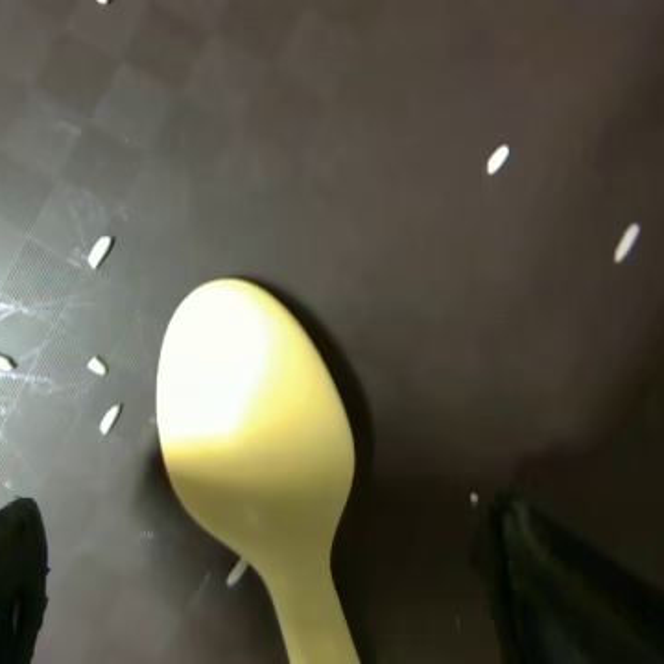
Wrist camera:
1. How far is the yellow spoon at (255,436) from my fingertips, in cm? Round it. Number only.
2
